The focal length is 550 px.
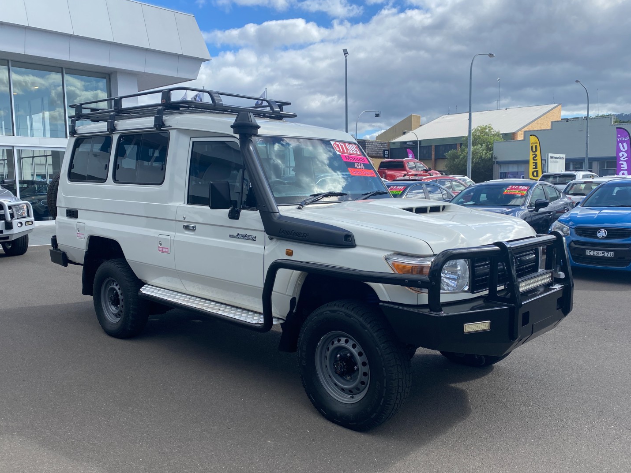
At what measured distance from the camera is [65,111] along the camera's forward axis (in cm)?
1924

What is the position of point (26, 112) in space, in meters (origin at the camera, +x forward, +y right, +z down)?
(18.41, -9.53, -4.11)

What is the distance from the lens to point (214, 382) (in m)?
4.66

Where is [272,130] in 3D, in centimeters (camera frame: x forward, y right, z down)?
(465, -36, -89)

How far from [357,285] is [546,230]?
8.38 metres

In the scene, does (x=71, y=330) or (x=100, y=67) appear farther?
(x=100, y=67)

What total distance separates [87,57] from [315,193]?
54.8 feet

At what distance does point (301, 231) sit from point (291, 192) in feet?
1.99

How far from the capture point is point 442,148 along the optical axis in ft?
225

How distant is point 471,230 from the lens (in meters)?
3.81

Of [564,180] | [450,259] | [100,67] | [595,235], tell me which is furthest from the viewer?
[564,180]

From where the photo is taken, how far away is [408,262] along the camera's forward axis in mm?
3458

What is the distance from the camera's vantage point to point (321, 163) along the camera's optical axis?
4807 mm

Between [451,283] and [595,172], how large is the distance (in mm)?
54605

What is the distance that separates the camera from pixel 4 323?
654 cm

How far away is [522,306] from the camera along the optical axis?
11.6ft

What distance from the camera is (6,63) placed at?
17.9m

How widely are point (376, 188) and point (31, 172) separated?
1623cm

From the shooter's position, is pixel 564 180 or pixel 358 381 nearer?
pixel 358 381

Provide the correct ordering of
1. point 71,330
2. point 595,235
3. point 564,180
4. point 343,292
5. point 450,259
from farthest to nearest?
point 564,180 > point 595,235 > point 71,330 > point 343,292 > point 450,259

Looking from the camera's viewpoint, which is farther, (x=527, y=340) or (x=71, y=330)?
(x=71, y=330)

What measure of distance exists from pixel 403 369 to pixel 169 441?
1.60m

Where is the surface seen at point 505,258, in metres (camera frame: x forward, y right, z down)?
(3.53, 1.21, 0.14)
